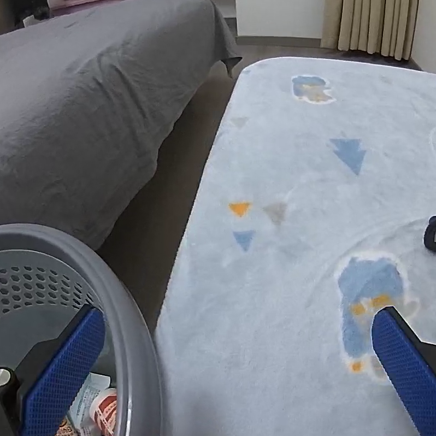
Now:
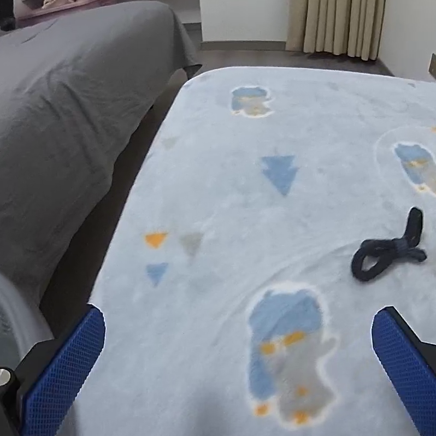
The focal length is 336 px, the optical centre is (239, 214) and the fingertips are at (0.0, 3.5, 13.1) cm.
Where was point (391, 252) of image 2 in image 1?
out of view
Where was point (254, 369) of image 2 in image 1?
[346, 328]
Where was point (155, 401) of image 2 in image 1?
[253, 362]
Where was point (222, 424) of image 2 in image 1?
[320, 382]
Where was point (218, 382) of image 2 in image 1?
[314, 341]
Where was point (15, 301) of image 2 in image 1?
[97, 264]
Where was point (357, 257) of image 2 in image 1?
[429, 230]
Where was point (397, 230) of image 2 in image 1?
out of view
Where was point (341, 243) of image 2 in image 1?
[412, 219]
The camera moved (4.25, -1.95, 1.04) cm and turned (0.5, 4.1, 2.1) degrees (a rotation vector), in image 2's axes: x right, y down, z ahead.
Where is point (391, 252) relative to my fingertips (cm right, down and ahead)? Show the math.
Match in image 1: out of view, so can't triangulate
Estimated depth ≈ 20.8 cm
Right of the camera ≈ 10.2 cm
Down from the camera ≈ 2.6 cm
Offset = (right, down, depth) - fingertips = (10.2, 2.6, 20.8) - (0.0, 3.5, 13.1) = (10.2, -0.9, 7.7) cm
Is that point where the fingertips would close? no
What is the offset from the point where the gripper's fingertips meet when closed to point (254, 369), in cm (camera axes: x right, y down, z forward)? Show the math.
Match in image 1: (346, 328)
Lens distortion: too large to triangulate
Estimated depth ≈ 16.7 cm
Right of the camera ≈ 0.8 cm
Down from the camera ≈ 8.3 cm
Offset = (right, down, depth) - fingertips = (0.8, 8.3, 16.7) - (0.0, 3.5, 13.1) = (0.8, 4.8, 3.6) cm
Is that point where the fingertips would close? no
